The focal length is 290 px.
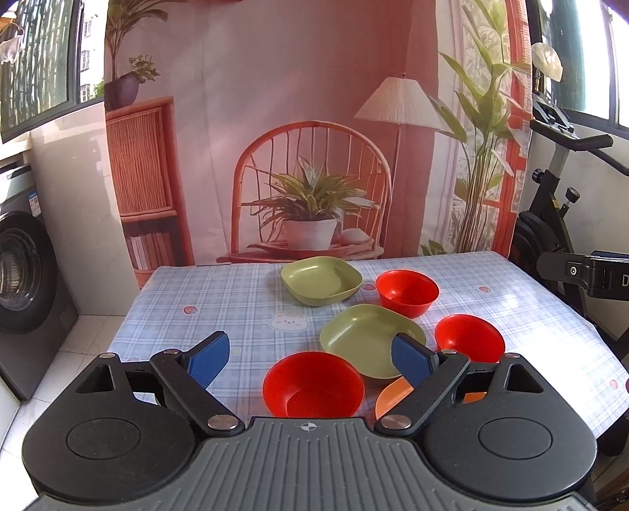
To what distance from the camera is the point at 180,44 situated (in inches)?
18.16

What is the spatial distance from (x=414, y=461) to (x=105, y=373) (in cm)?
9.5

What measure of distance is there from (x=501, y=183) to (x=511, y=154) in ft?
0.32

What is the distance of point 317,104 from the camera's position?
57.4 centimetres

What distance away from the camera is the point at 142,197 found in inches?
24.55

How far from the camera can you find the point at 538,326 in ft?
1.39

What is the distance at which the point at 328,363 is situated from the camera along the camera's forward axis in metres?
0.34

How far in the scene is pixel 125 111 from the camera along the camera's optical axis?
0.51 meters

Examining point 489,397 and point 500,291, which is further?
point 500,291

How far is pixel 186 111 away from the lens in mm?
542

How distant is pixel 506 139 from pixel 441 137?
0.23 m

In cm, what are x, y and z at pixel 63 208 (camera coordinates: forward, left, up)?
(89.8, 101.8, 22.8)

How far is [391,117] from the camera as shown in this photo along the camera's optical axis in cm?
60.3

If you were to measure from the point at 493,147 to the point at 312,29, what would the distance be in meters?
0.56

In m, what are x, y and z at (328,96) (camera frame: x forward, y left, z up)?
(0.566, -0.044, 0.362)

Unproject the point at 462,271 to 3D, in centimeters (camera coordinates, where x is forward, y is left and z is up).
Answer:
(61.2, -35.5, -1.8)

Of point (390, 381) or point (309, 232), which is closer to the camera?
point (390, 381)

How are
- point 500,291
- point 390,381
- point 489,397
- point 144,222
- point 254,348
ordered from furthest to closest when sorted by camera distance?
point 144,222 > point 500,291 > point 254,348 > point 390,381 > point 489,397

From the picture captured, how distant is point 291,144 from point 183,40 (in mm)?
355

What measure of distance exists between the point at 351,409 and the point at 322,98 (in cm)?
58.5

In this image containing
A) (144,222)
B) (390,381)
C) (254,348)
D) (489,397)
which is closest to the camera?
(489,397)

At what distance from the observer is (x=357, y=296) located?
53.3cm

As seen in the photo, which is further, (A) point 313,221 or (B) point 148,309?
(A) point 313,221
